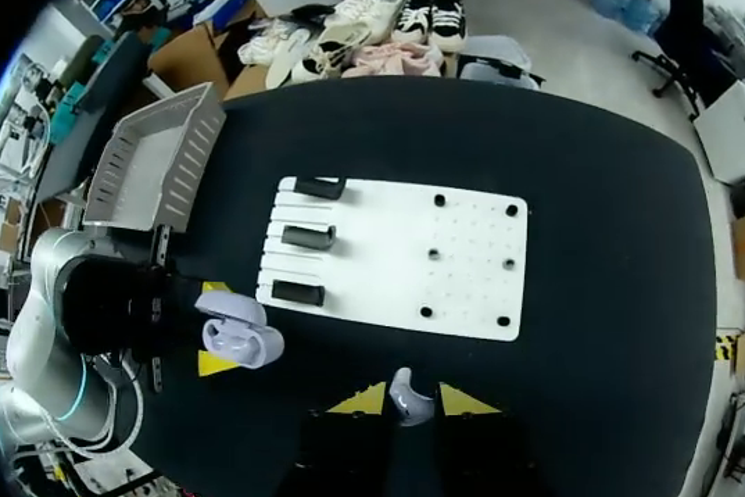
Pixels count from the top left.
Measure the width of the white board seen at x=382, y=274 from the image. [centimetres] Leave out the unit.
15.7
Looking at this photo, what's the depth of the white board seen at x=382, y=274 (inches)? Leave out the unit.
12.1
